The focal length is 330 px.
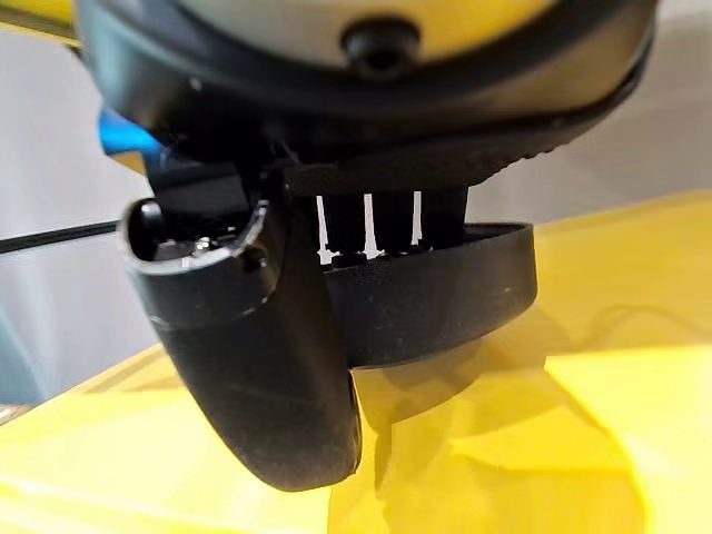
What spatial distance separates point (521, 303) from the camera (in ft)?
0.313

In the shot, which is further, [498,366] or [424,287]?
[498,366]

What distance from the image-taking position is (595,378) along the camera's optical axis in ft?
0.365

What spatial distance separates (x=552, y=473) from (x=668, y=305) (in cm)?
9.3

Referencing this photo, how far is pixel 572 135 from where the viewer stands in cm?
6.0

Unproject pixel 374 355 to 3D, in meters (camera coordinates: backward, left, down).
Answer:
(-0.083, -0.004, 0.020)

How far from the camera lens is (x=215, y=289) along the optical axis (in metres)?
0.049

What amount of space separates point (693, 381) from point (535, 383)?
4.3cm

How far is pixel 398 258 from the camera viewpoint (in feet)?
0.264

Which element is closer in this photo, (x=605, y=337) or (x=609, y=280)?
(x=605, y=337)

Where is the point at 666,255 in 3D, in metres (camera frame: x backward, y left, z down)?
(-0.172, -0.159, -0.011)

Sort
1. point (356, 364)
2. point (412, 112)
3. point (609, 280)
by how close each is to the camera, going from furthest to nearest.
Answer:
point (609, 280)
point (356, 364)
point (412, 112)

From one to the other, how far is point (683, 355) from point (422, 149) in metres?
0.118

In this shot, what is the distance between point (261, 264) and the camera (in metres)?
0.050

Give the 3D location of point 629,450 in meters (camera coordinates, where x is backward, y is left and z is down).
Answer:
(-0.088, -0.072, 0.046)

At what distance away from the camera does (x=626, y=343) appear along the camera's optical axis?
4.77 inches

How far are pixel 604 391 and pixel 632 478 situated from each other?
0.030 m

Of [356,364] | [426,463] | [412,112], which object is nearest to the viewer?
[412,112]

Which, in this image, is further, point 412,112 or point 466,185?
point 466,185

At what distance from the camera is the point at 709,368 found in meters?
0.102

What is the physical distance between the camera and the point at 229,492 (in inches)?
4.71

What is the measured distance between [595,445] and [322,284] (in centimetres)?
9.0
